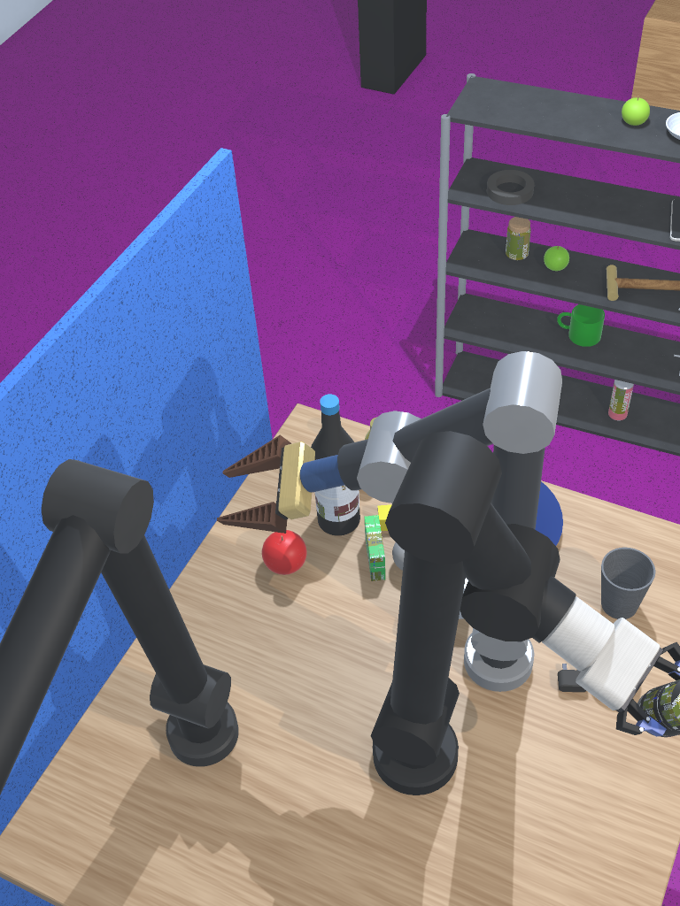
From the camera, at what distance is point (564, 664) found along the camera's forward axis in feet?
5.702

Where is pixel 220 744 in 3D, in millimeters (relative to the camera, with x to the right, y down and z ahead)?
(-178, 435, 1652)

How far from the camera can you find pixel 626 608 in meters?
1.768

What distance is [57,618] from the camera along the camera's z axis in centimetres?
112.5

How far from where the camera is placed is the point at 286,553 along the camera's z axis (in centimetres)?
184.4

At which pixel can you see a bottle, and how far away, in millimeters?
(337, 501), 1871 millimeters

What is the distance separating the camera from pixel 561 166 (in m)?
4.001

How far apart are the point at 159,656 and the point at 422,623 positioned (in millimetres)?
359

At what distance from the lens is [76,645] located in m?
1.811

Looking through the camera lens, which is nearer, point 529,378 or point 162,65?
point 529,378

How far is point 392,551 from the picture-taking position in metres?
1.866

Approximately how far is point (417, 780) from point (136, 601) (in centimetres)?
54.5

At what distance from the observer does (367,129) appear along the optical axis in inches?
166.24

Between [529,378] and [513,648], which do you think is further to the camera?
[513,648]

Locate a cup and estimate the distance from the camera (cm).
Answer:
(625, 575), 181.1 cm

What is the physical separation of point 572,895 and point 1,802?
883 millimetres

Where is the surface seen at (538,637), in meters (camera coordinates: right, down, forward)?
(0.235, 0.219, 1.311)

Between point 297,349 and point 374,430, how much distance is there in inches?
79.07

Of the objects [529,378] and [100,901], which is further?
[100,901]
